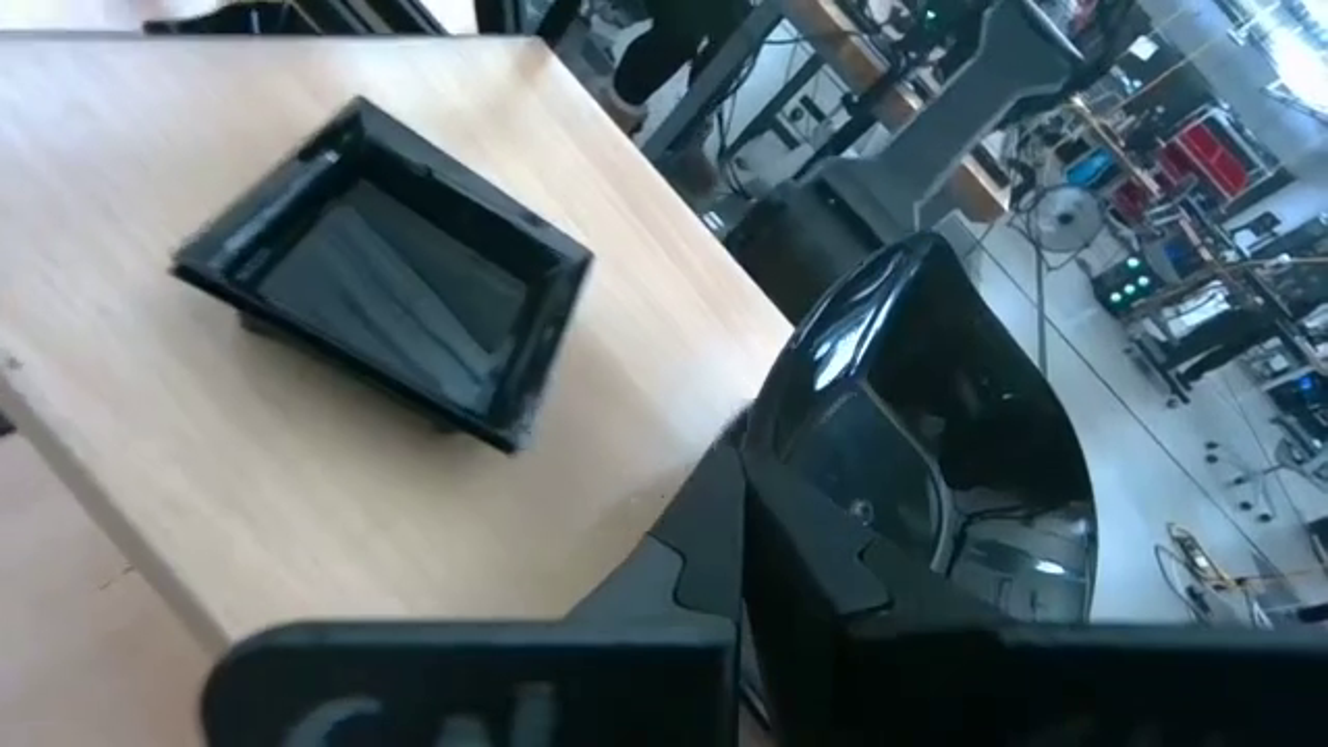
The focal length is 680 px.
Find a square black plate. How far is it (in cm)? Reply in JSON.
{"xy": [384, 270], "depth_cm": 14.2}
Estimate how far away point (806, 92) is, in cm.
266.7
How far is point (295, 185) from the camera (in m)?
0.13
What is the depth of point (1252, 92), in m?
4.01
